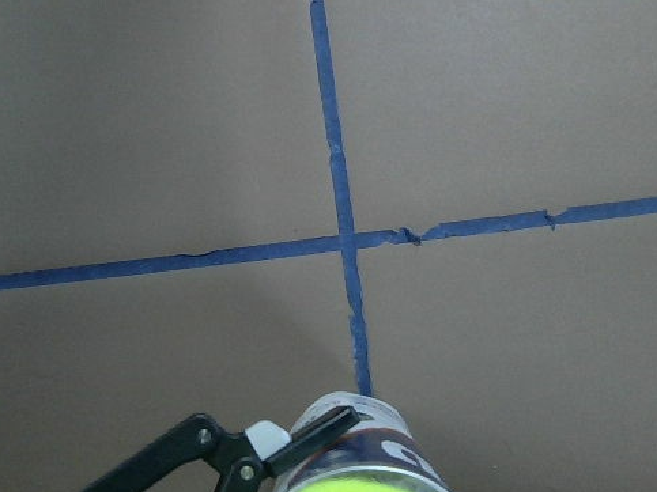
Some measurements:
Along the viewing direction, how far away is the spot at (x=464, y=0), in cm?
41.9 centimeters.
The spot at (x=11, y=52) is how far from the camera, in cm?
42.3 centimeters.
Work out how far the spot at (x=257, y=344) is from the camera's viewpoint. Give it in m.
0.399 meters.
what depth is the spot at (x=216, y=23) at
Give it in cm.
42.1 centimeters.
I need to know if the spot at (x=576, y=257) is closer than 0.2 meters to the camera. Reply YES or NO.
NO.
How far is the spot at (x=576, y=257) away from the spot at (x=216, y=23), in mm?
277 millimeters.
